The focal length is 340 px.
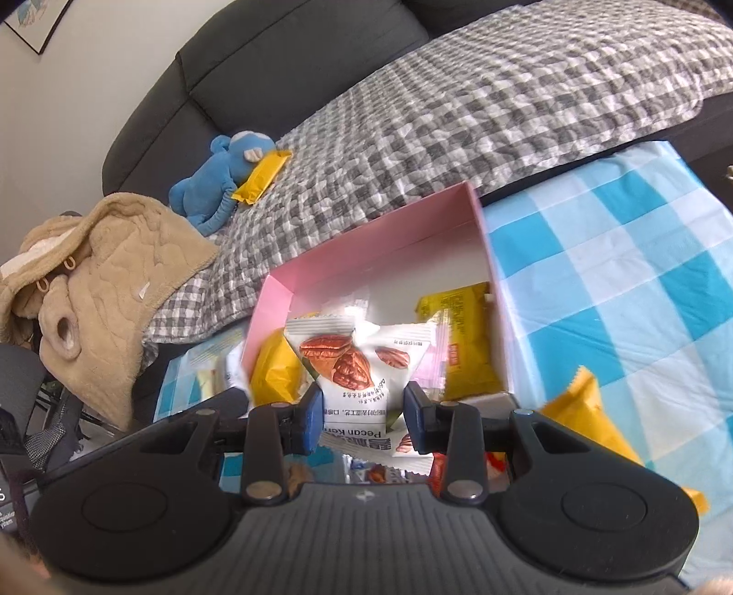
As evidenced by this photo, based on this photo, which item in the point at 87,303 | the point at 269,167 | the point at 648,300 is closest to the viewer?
the point at 648,300

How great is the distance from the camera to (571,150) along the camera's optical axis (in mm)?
255

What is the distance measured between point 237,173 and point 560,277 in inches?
24.42

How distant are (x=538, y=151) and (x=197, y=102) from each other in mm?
873

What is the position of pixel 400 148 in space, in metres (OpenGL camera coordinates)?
(0.039, 0.174, -0.332)

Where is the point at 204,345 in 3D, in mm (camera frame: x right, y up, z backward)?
(-253, -54, -498)

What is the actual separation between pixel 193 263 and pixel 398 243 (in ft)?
1.390

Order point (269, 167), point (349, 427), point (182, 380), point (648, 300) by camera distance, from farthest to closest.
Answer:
1. point (269, 167)
2. point (182, 380)
3. point (648, 300)
4. point (349, 427)

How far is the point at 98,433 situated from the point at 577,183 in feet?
9.241

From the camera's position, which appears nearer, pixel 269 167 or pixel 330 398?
pixel 330 398

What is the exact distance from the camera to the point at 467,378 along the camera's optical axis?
0.206 m

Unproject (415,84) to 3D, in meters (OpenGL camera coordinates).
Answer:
(0.076, 0.335, -0.417)

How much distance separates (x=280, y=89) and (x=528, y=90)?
0.615 metres

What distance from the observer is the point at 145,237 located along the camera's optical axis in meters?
0.711

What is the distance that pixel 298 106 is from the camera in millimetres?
680

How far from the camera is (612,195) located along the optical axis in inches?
8.86

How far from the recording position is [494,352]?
0.203 m

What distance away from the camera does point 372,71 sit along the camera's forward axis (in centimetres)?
61.5

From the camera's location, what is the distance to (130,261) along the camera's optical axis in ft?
2.188

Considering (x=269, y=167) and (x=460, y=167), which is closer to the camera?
(x=460, y=167)

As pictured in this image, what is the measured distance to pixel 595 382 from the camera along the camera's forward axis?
155mm

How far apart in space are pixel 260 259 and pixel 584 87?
441mm

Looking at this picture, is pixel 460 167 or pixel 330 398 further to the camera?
pixel 460 167
